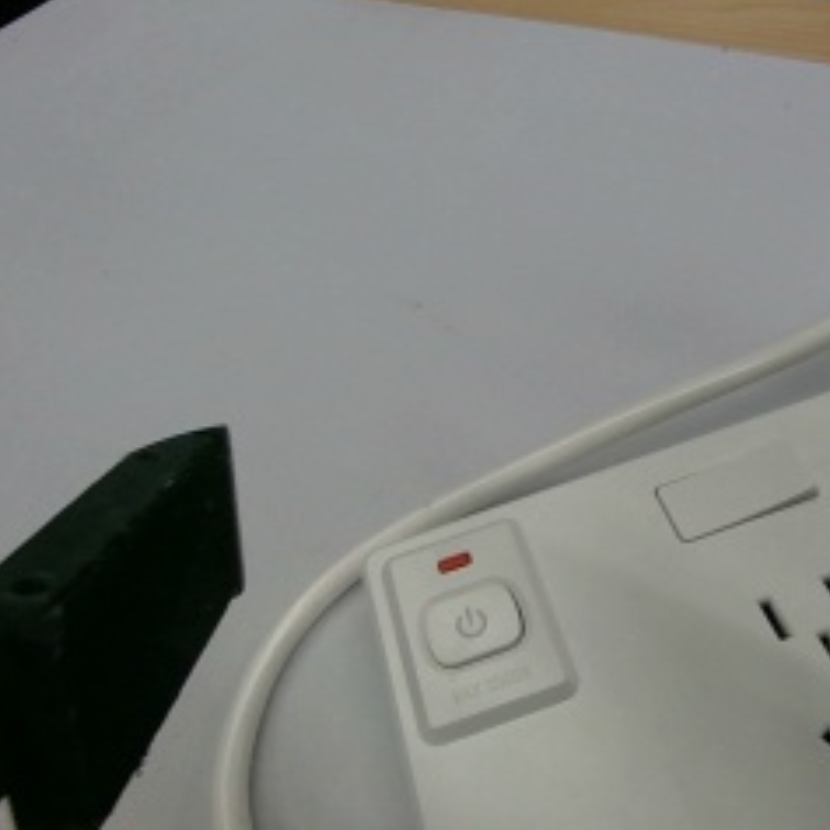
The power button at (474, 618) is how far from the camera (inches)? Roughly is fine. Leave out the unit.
6
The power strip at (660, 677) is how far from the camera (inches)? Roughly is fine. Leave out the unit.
5
